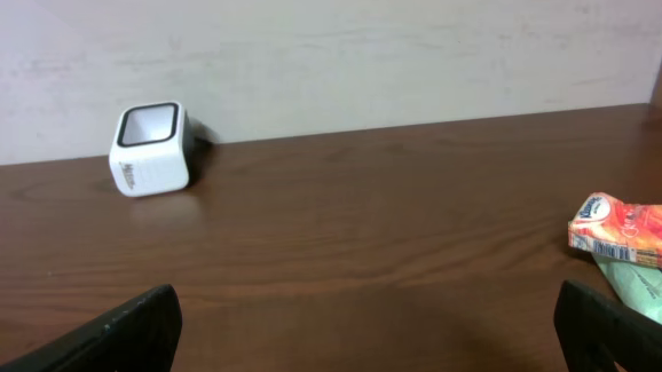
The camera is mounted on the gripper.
Input: Find an orange packet. Give the pixel, then the depth in cm.
Output: column 629, row 229, 28.1 centimetres
